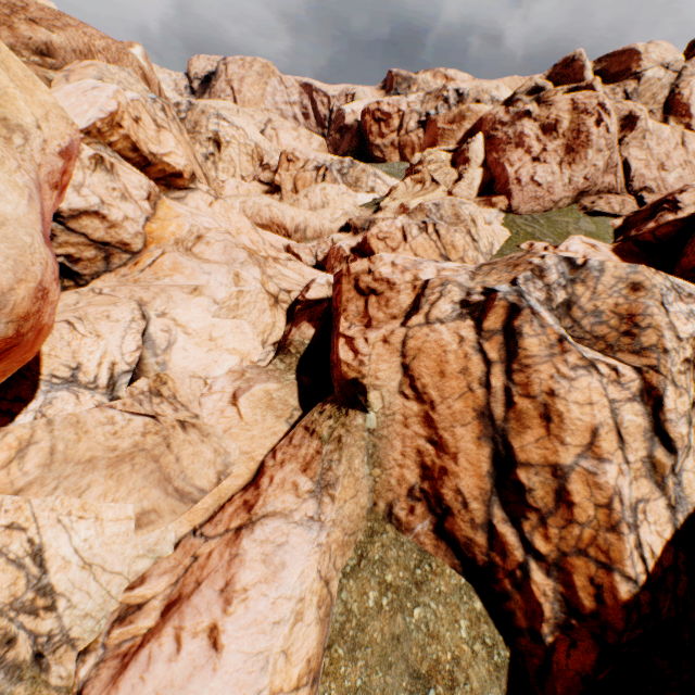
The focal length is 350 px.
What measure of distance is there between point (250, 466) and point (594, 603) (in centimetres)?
853

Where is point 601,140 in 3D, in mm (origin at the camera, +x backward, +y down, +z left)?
(-17562, -10455, -12815)

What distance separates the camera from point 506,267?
10281mm

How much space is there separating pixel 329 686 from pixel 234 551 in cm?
324

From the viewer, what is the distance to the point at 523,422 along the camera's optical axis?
816cm

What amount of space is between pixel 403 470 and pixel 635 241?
15.6 metres

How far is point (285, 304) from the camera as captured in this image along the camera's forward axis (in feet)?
48.5

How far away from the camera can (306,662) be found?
268 inches

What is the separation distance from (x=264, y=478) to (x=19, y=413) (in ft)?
19.2

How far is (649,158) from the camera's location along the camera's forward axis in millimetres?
18828

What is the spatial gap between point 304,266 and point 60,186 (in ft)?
34.9

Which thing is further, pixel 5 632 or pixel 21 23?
pixel 21 23

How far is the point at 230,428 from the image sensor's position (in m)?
10.3

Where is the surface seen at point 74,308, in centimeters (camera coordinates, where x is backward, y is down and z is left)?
(-1013, -112, 796)

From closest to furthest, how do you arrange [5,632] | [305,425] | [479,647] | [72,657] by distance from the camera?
1. [5,632]
2. [72,657]
3. [479,647]
4. [305,425]

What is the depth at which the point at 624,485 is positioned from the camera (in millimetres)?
7398

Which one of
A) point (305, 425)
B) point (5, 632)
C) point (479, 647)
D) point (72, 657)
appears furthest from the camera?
point (305, 425)

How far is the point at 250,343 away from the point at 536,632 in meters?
11.1

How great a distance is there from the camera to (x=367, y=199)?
25.0 meters

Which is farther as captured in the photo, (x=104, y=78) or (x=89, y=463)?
(x=104, y=78)

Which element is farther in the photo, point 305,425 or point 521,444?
point 305,425

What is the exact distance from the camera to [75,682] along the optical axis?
247 inches

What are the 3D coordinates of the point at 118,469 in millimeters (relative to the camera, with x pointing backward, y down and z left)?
(-7992, 2810, 5257)
